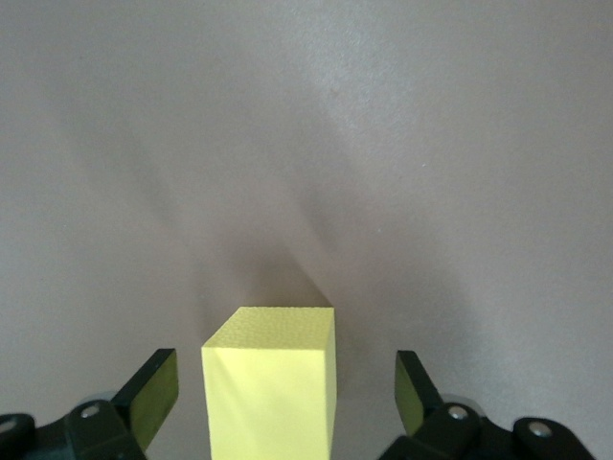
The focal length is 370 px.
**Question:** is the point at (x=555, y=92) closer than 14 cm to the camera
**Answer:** No.

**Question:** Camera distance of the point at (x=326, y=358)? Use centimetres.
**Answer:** 17 cm.

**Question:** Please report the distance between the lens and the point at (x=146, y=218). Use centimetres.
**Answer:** 23 cm.

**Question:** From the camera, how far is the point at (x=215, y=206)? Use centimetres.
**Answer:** 23 cm.

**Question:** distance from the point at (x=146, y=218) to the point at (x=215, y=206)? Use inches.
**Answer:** 2 in.

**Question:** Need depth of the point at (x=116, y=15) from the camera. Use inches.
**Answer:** 9 in.

